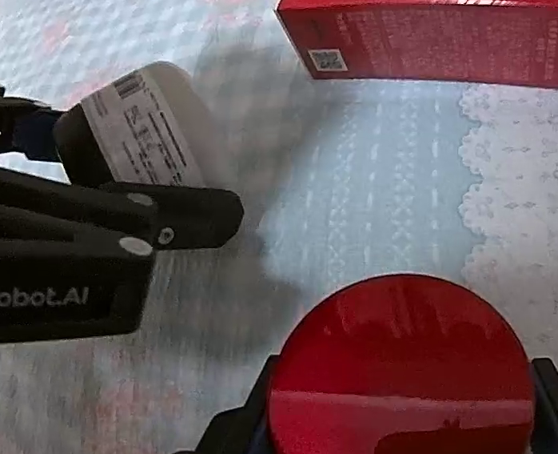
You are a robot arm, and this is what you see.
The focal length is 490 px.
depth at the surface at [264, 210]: 17.3 centimetres.
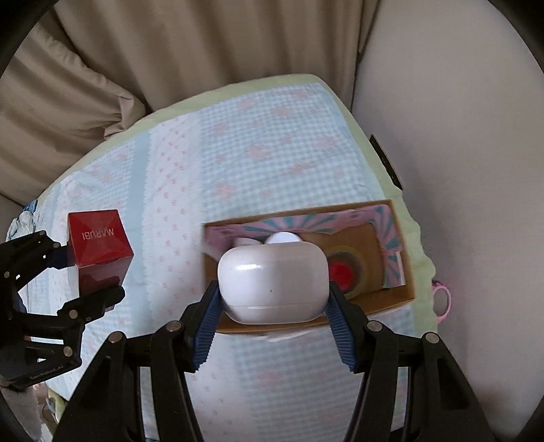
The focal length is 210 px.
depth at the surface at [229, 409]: 30.0 centimetres.
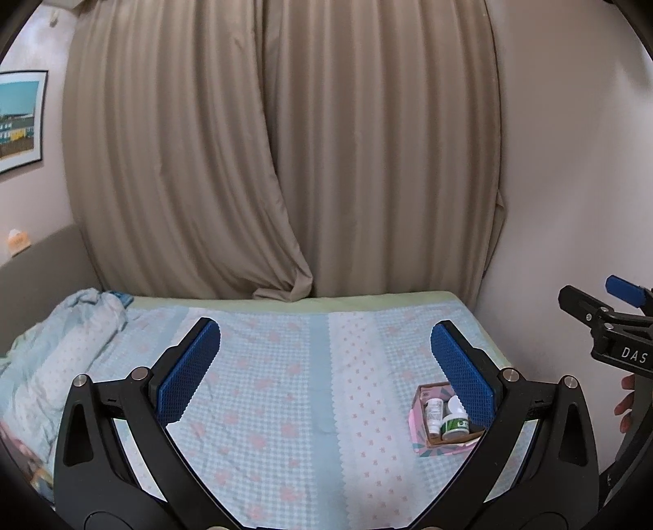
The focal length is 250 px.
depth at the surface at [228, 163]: 82.7 centimetres.
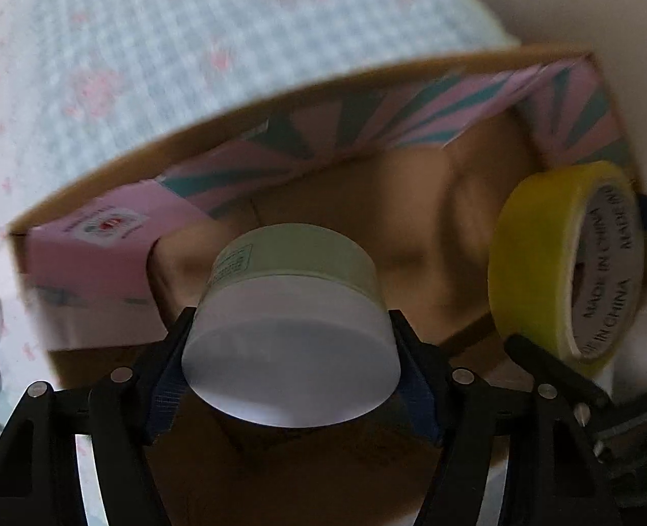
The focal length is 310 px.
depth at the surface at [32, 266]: 7.7 centimetres.
